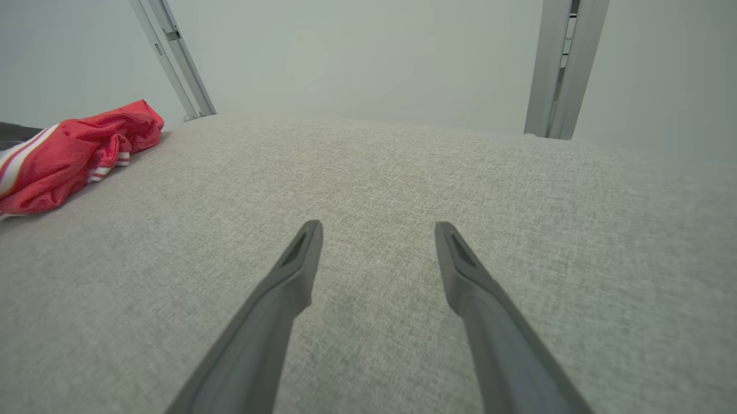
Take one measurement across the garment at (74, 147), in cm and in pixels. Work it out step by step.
Real span ≈ 6.7 cm
Endpoints: (65, 120), (87, 184)
Span in the image = √((87 - 65)² + (184 - 120)²) = 68 px
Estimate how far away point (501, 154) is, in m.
0.200
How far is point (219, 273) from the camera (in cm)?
14.1
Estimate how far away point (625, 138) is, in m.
0.416
